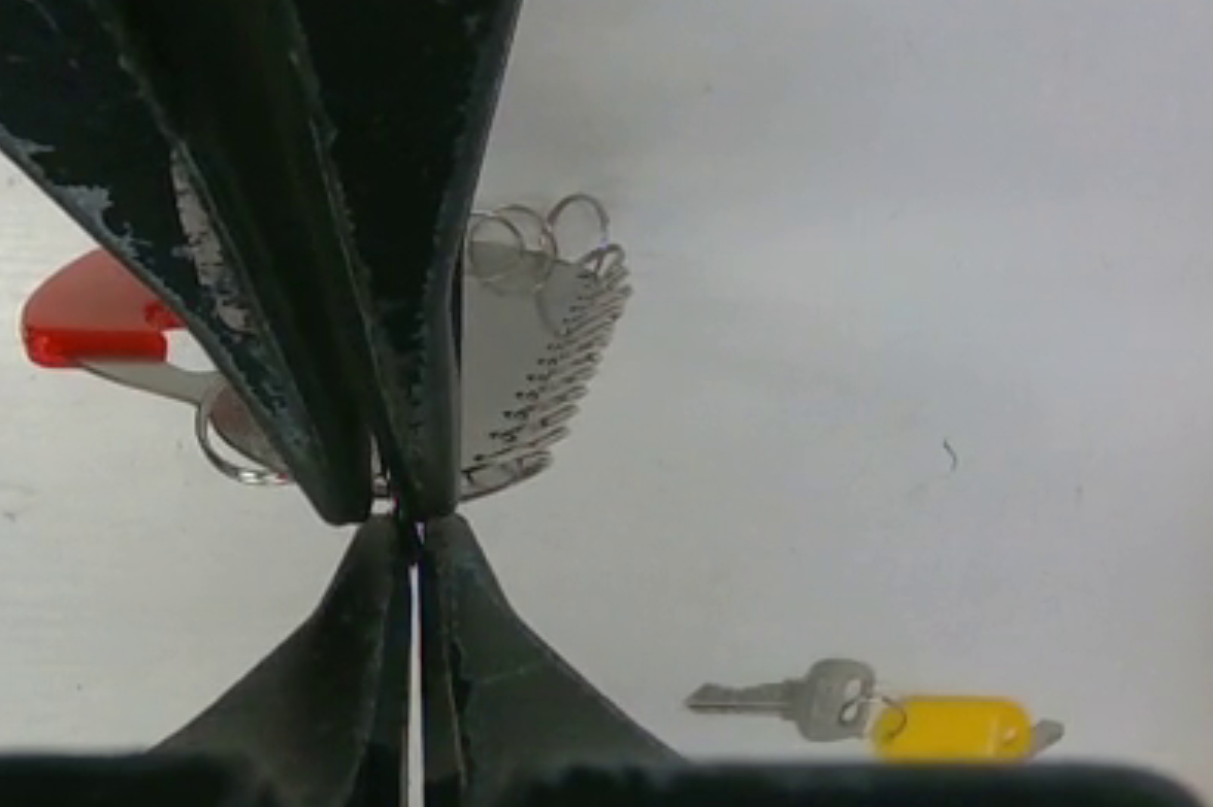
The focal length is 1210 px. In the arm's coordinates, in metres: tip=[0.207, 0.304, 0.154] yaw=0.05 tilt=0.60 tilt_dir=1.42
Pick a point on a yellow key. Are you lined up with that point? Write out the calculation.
Yellow key: pixel (914, 725)
Where the gripper would land if it went straight down: (344, 294)
Gap right in the picture ≈ 0.159 m
Gap up in the picture ≈ -0.128 m
Picture right, in the arm's axes = (cos(yaw), sin(yaw)) = (cos(0.05), sin(0.05)) = (0.999, 0.050)
Picture up, in the arm's axes = (-sin(yaw), cos(yaw)) = (-0.050, 0.999)
Move = gap right · picture right + gap up · picture up = 0.159 · (0.999, 0.050) + (-0.128) · (-0.050, 0.999) = (0.165, -0.120) m
New position = tip + move = (0.207, 0.304) + (0.165, -0.120) = (0.372, 0.184) m
Distance to move = √(0.165² + (-0.120)²) = 0.204 m
Lined up (within 0.02 m)? 0.204 ≥ 0.02, so no
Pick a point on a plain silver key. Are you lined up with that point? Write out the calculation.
Plain silver key: pixel (830, 694)
Where the gripper would land if it went straight down: (344, 294)
Gap right in the picture ≈ 0.133 m
Gap up in the picture ≈ -0.118 m
Picture right, in the arm's axes = (cos(yaw), sin(yaw)) = (cos(0.05), sin(0.05)) = (0.999, 0.050)
Picture up, in the arm's axes = (-sin(yaw), cos(yaw)) = (-0.050, 0.999)
Move = gap right · picture right + gap up · picture up = 0.133 · (0.999, 0.050) + (-0.118) · (-0.050, 0.999) = (0.139, -0.111) m
New position = tip + move = (0.207, 0.304) + (0.139, -0.111) = (0.346, 0.193) m
Distance to move = √(0.139² + (-0.111)²) = 0.178 m
Lined up (within 0.02 m)? 0.178 ≥ 0.02, so no
